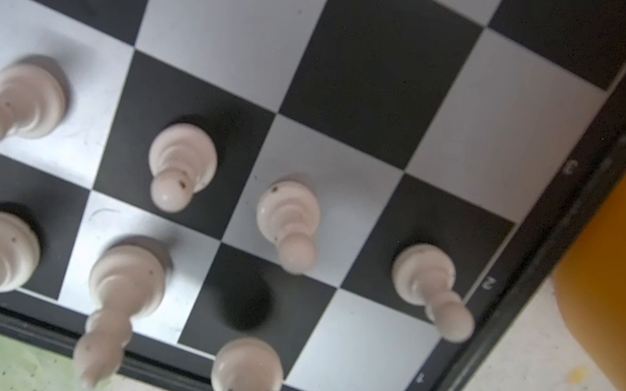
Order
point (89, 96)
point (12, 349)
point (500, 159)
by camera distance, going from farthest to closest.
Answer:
point (12, 349) → point (500, 159) → point (89, 96)

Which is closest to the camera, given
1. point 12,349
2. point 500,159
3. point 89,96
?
point 89,96

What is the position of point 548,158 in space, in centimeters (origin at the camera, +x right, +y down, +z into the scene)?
(5.8, -0.9, 11.6)

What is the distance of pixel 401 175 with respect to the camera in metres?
0.112

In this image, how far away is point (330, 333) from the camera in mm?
127

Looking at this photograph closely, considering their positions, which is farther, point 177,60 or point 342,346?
point 342,346

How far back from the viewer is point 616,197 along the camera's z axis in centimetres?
12.5

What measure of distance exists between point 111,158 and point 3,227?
1.22 inches

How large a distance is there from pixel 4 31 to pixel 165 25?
3.6 centimetres

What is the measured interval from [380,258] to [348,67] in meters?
0.049

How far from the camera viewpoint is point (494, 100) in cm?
10.8

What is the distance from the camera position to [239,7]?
0.295ft

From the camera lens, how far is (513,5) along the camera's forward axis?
10.0cm

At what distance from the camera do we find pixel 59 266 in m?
0.106

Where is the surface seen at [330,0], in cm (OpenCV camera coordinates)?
(0.3, -4.0, 9.3)

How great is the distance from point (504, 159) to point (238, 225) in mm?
69

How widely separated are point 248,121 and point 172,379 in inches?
3.05

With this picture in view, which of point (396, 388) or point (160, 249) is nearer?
point (160, 249)

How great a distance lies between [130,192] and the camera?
10.1cm

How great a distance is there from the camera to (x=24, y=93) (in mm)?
81

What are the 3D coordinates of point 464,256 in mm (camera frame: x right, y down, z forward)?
(40, 15, 124)

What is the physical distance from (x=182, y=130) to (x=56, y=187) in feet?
0.121

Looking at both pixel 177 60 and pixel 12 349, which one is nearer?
pixel 177 60
